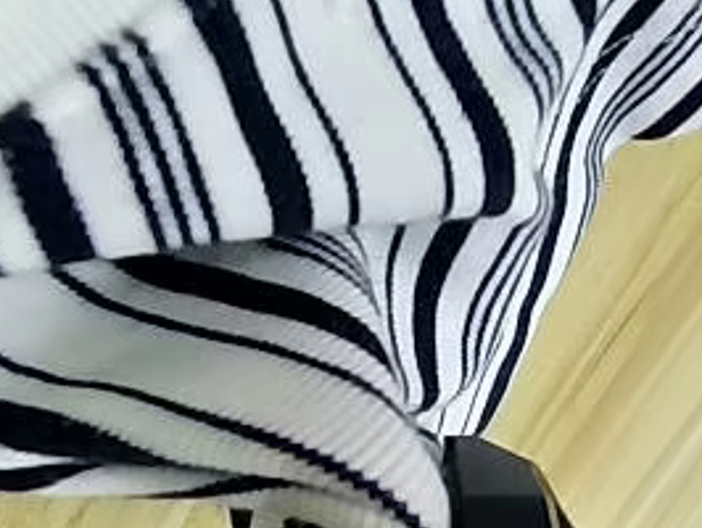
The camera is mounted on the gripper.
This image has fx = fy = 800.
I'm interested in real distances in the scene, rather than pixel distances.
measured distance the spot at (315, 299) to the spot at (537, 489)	0.027 m
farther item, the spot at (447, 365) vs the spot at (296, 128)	the spot at (447, 365)
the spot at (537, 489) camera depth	0.073 m
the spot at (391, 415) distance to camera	0.069 m
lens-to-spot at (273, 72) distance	0.066 m
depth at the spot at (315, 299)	0.073 m
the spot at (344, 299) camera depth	0.074 m
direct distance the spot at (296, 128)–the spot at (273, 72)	0.004 m
